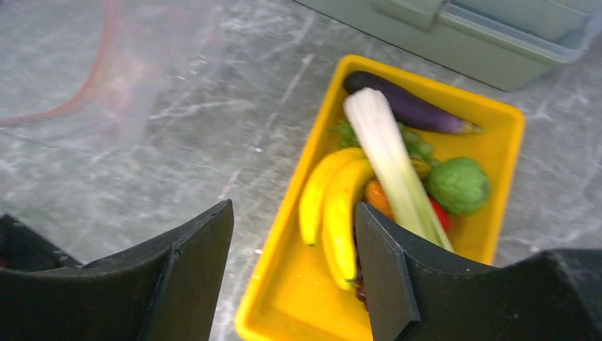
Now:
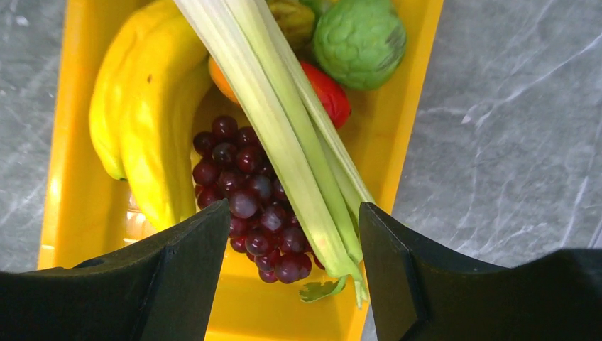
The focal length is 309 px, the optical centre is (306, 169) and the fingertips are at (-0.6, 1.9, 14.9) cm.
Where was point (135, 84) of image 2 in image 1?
[333, 191]
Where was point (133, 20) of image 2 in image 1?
[329, 159]
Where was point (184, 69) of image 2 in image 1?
[360, 186]
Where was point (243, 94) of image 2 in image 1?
[397, 206]
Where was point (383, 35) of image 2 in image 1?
[478, 184]
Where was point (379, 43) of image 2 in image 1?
[475, 188]
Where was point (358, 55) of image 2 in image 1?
[462, 193]
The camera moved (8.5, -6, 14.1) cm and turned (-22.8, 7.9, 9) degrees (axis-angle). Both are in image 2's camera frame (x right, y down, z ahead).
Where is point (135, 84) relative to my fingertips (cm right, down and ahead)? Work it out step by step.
In image 1: (333, 191)
Lens distortion: small
With the camera's turn undone = (333, 191) rotated by (22.8, -7.9, -9) degrees = (283, 63)
Parallax in x = 283 - 135 = 148 px
Pixels from centre = 283 - 306 = -23 px
Depth = (focal length * move right - pixels from centre * move ahead) / parallax = (309 * 8.5 - (-23) * 14.1) / 148 = (2626.5 - (-324.3)) / 148 = 2950.8 / 148 = 19.9 cm
Right of the camera = (x - centre x) * depth / focal length = (135 - 306) * 19.9 / 309 = -11.0 cm
Down from the camera = (y - centre y) * depth / focal length = (84 - 169) * 19.9 / 309 = -5.5 cm
Offset = (right, down, depth) - fingertips = (-11.0, -5.5, 19.9) - (-0.6, 1.9, 14.9) = (-10.4, -7.4, 5.0) cm
If I closed now, would that point be between the fingertips? no
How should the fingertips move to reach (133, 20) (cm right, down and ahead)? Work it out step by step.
In image 1: (329, 159)
Lens distortion: small
With the camera's turn undone = (329, 159) rotated by (22.8, -7.9, -9) degrees = (274, 27)
Parallax in x = 274 - 133 = 141 px
Pixels from centre = 274 - 306 = -32 px
Depth = (focal length * move right - pixels from centre * move ahead) / parallax = (309 * 8.5 - (-32) * 14.1) / 141 = (2626.5 - (-451.2)) / 141 = 3077.7 / 141 = 21.8 cm
Right of the camera = (x - centre x) * depth / focal length = (133 - 306) * 21.8 / 309 = -12.2 cm
Down from the camera = (y - centre y) * depth / focal length = (20 - 169) * 21.8 / 309 = -10.5 cm
Offset = (right, down, depth) - fingertips = (-12.2, -10.5, 21.8) - (-0.6, 1.9, 14.9) = (-11.6, -12.4, 6.9) cm
If I closed now, would that point be between the fingertips? no
